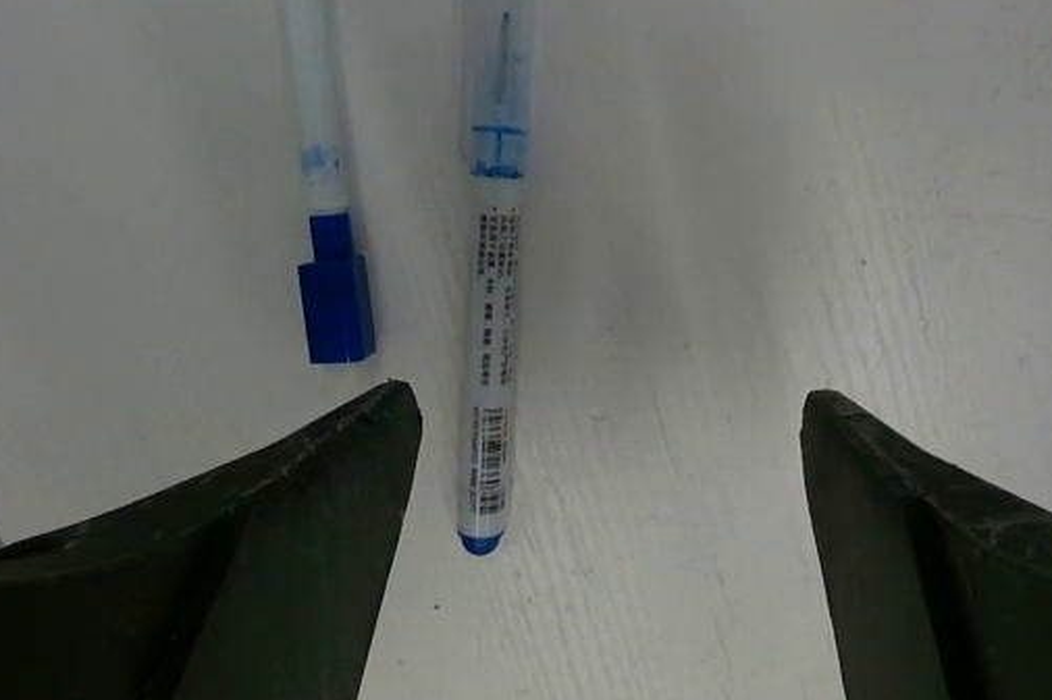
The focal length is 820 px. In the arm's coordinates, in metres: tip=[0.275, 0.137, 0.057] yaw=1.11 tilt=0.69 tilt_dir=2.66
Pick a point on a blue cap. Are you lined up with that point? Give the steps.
Blue cap: at (333, 281)
Where the gripper would land if it went straight down: (610, 346)
Gap right in the picture ≈ -0.062 m
Gap up in the picture ≈ 0.017 m
Picture right, in the arm's axes = (cos(yaw), sin(yaw)) = (cos(1.11), sin(1.11)) = (0.445, 0.896)
Picture up, in the arm's axes = (-sin(yaw), cos(yaw)) = (-0.896, 0.445)
Move = gap right · picture right + gap up · picture up = -0.062 · (0.445, 0.896) + 0.017 · (-0.896, 0.445) = (-0.043, -0.048) m
New position = tip + move = (0.275, 0.137) + (-0.043, -0.048) = (0.232, 0.089) m
Distance to move = √((-0.043)² + (-0.048)²) = 0.064 m
Lined up (within 0.02 m)? 0.064 ≥ 0.02, so no
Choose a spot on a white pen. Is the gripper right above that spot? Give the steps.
White pen: at (500, 5)
Where the gripper would land if it went straight down: (610, 346)
Gap right in the picture ≈ -0.024 m
Gap up in the picture ≈ 0.077 m
Picture right, in the arm's axes = (cos(yaw), sin(yaw)) = (cos(1.11), sin(1.11)) = (0.445, 0.896)
Picture up, in the arm's axes = (-sin(yaw), cos(yaw)) = (-0.896, 0.445)
Move = gap right · picture right + gap up · picture up = -0.024 · (0.445, 0.896) + 0.077 · (-0.896, 0.445) = (-0.080, 0.013) m
New position = tip + move = (0.275, 0.137) + (-0.080, 0.013) = (0.195, 0.150) m
Distance to move = √((-0.080)² + 0.013²) = 0.081 m
Lined up (within 0.02 m)? 0.081 ≥ 0.02, so no
